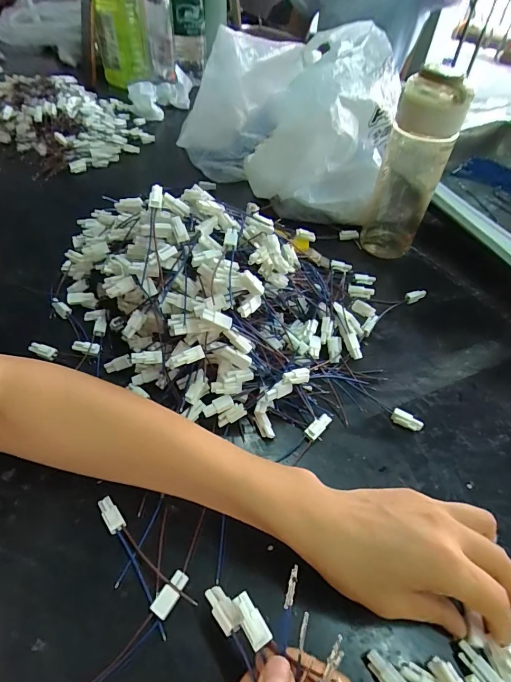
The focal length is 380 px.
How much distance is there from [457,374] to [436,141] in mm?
237

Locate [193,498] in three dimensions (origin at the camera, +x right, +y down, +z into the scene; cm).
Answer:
(-4.0, 10.2, 24.8)

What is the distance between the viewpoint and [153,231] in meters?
0.320

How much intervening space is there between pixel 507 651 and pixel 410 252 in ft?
1.376

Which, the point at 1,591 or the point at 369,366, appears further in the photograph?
the point at 369,366

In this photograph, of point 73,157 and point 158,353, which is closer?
point 158,353

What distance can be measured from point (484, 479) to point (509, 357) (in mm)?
156

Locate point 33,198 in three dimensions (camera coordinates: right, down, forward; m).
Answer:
(-0.343, -0.220, 0.591)

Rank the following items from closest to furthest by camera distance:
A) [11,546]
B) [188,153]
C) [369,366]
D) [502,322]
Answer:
1. [11,546]
2. [369,366]
3. [502,322]
4. [188,153]

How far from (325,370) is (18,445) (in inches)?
9.45

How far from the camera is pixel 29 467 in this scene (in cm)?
28.7

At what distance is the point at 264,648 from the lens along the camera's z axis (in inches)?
7.65

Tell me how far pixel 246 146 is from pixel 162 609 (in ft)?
2.044

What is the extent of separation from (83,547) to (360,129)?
0.574 metres

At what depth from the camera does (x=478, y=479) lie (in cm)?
30.5

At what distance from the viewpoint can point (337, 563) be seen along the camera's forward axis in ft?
0.714

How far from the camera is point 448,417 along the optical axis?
1.128 feet

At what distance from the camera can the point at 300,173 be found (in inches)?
19.04

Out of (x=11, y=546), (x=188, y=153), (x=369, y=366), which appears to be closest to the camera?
(x=11, y=546)

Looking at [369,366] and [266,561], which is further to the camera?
[369,366]

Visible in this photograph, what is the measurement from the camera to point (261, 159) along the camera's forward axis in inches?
17.71

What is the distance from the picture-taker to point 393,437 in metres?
0.326

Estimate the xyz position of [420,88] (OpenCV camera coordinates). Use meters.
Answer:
(0.161, -0.246, 0.373)
